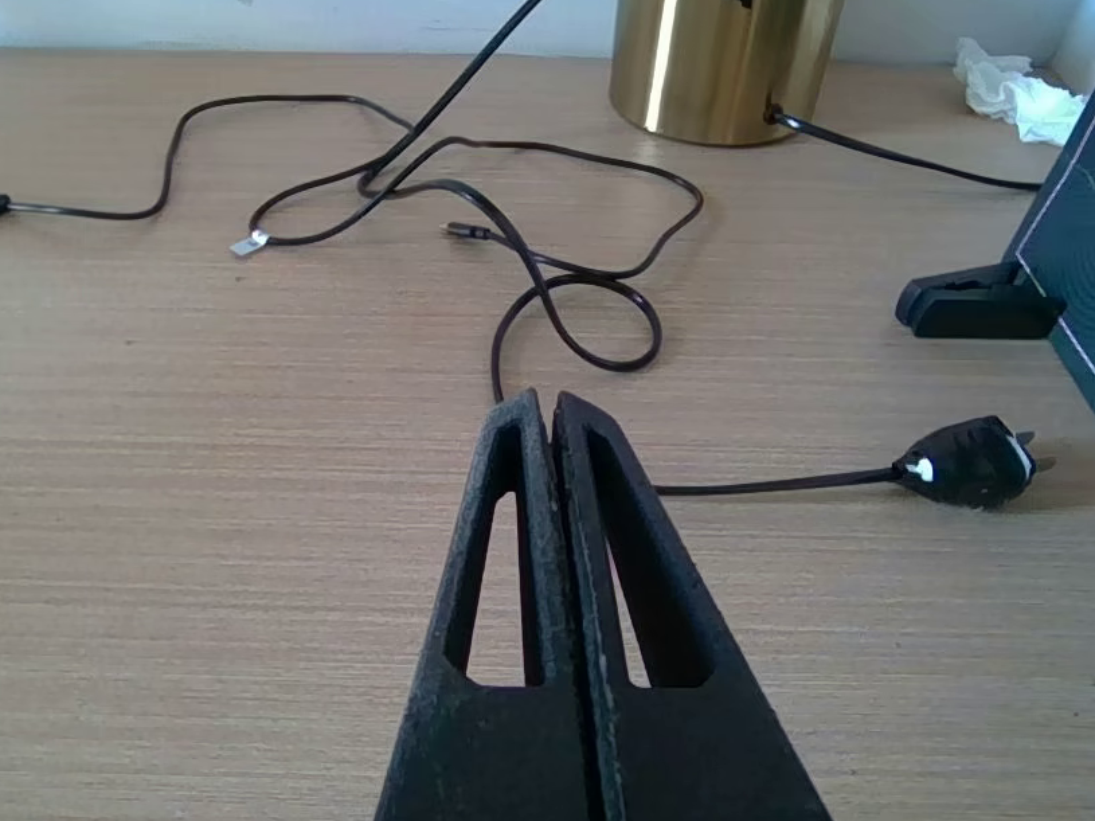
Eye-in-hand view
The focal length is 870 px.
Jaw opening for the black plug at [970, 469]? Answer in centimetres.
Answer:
Roughly 4.4 cm.
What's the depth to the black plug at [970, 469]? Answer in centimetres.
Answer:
Roughly 31.0 cm.
